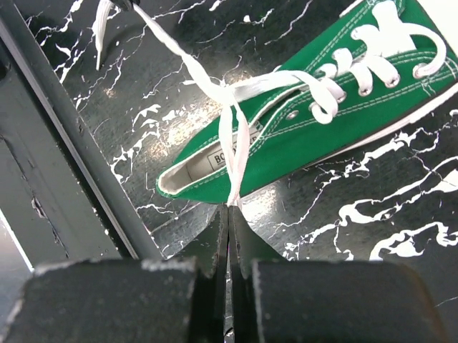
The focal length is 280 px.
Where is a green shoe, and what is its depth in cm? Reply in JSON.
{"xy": [383, 71], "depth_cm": 17.2}
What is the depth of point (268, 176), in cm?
21.2
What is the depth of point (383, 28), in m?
0.168
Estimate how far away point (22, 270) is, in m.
0.342
